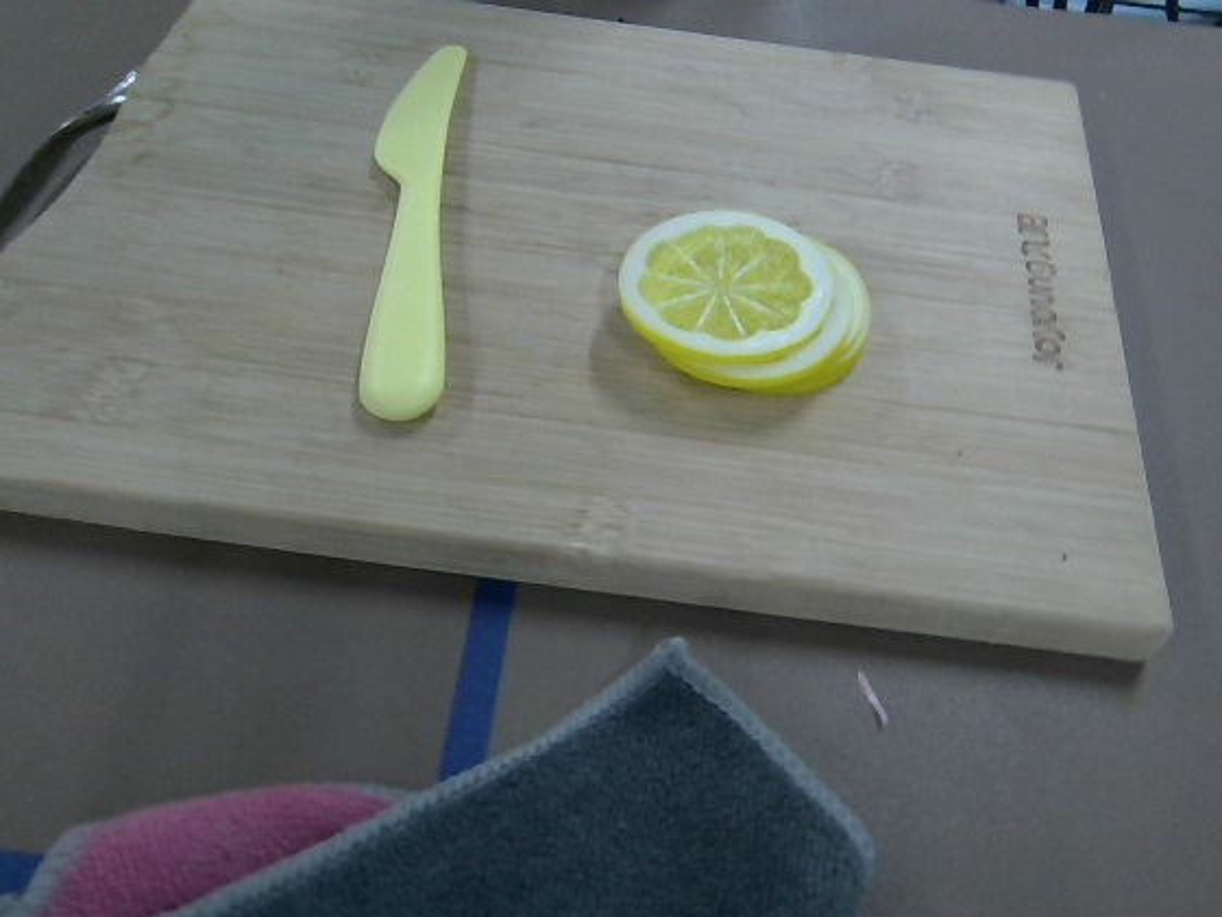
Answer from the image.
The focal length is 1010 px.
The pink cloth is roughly 1.9 cm across.
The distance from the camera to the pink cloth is 19.5 cm.
